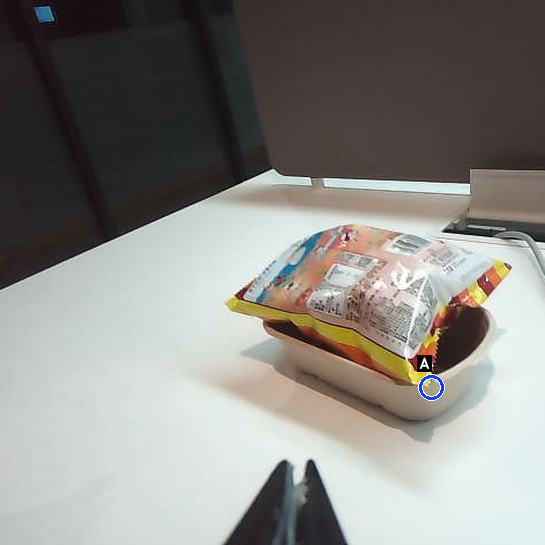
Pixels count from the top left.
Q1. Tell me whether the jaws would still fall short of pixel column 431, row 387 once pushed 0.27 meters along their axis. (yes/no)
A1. no

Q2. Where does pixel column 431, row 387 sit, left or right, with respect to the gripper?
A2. right

